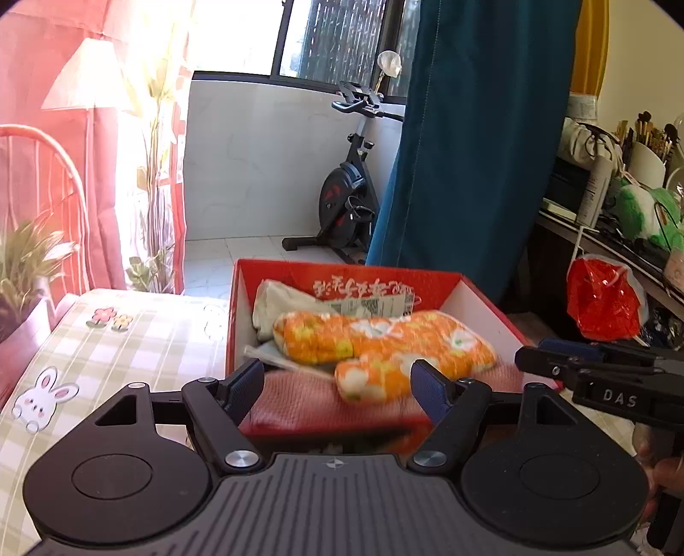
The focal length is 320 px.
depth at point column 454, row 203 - 48.1cm
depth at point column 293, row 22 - 149.1cm
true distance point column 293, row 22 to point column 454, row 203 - 191.7cm
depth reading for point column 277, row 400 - 21.1cm
